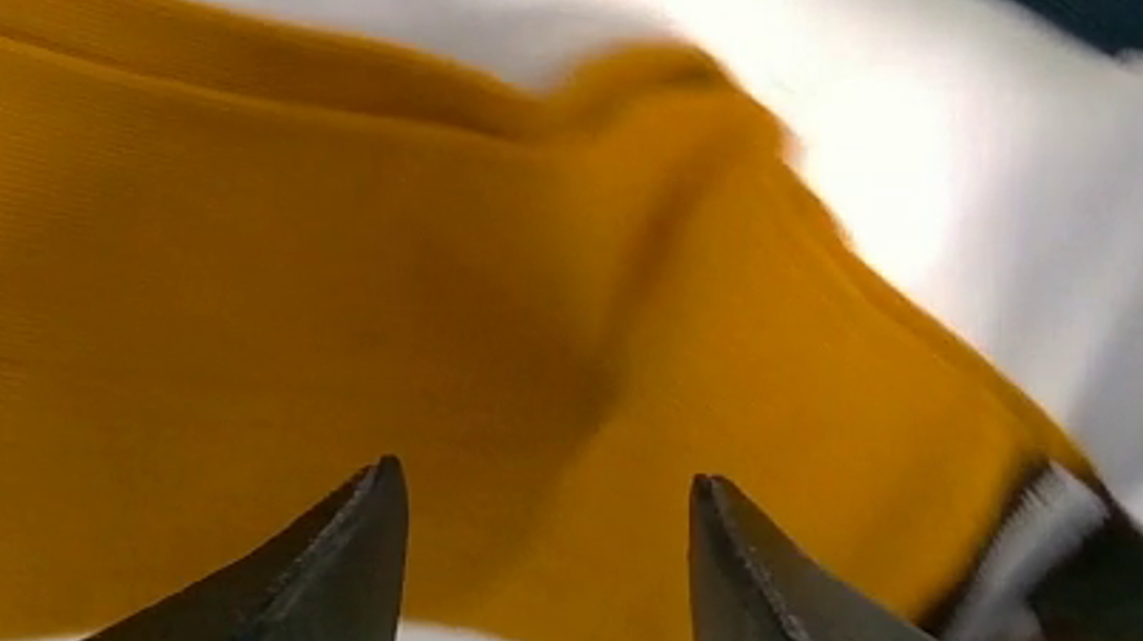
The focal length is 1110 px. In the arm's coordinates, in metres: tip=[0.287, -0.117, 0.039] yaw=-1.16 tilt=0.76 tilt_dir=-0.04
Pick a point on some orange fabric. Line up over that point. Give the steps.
Orange fabric: pixel (77, 268)
Going straight down, the gripper lands at: (484, 440)
Gap right in the image ≈ -0.056 m
Gap up in the image ≈ 0.030 m
Image right, in the arm's axes = (cos(yaw), sin(yaw)) = (cos(-1.16), sin(-1.16)) = (0.399, -0.917)
Image up, in the arm's axes = (-sin(yaw), cos(yaw)) = (0.917, 0.399)
Move = gap right × image right + gap up × image up = -0.056 × (0.399, -0.917) + 0.030 × (0.917, 0.399) = (0.005, 0.063) m
Target = tip + move = (0.287, -0.117) + (0.005, 0.063) = (0.292, -0.054) m
Length of the move = √(0.005² + 0.063²) = 0.063 m
Lined up before the move (within 0.02 m)? 0.063 ≥ 0.02, so no
